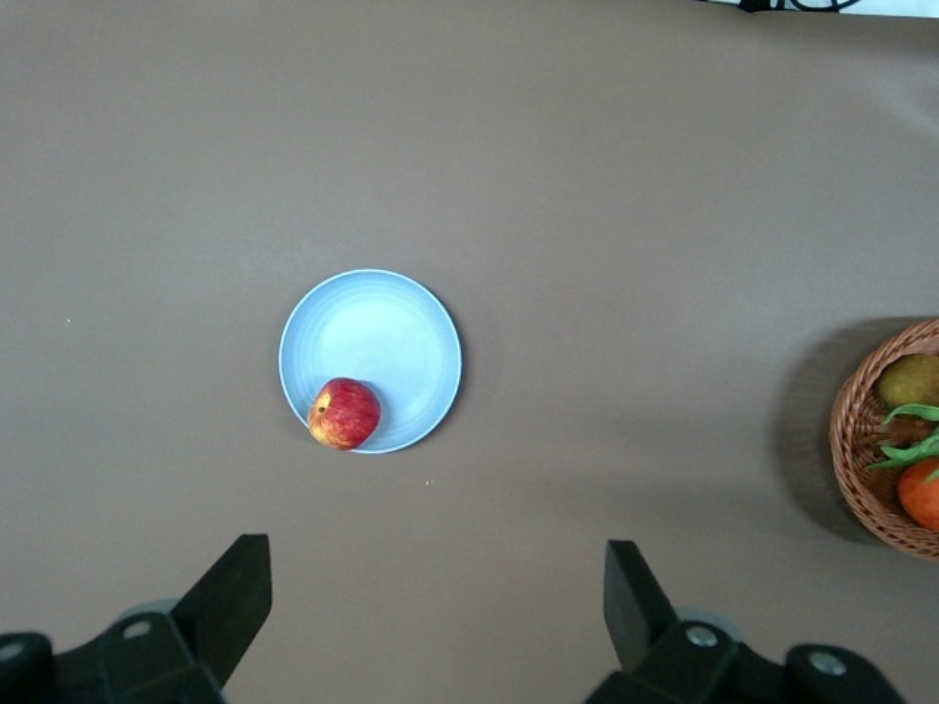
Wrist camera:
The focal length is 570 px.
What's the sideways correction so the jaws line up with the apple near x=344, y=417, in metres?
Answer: 0.123 m left.
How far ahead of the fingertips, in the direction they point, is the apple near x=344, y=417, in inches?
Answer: 16.2 in.
